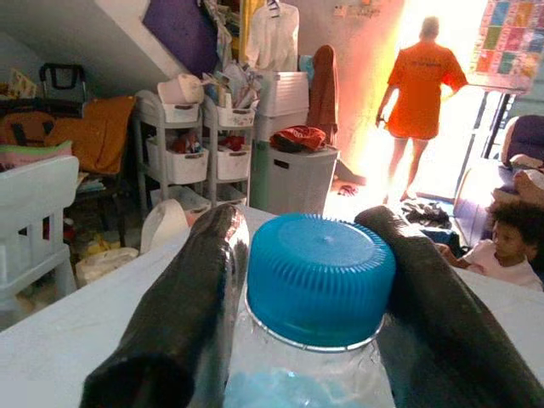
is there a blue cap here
yes
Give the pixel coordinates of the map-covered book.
No map-covered book in view, so I can't say.
